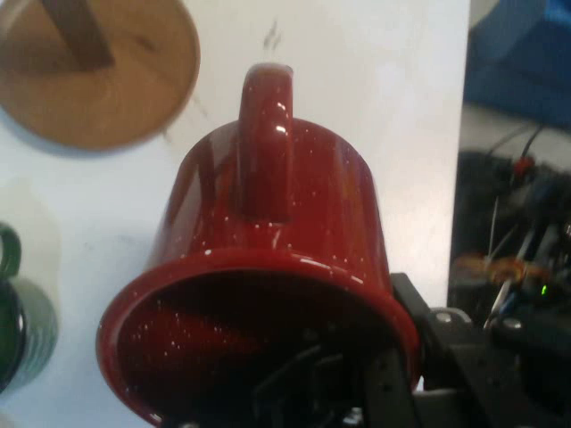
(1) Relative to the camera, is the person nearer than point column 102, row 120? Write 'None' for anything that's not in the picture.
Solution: None
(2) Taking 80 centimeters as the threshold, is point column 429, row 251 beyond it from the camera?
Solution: no
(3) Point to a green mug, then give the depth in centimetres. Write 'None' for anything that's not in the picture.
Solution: column 18, row 316, 29.1 centimeters
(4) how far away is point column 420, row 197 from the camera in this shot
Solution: 40.1 centimeters
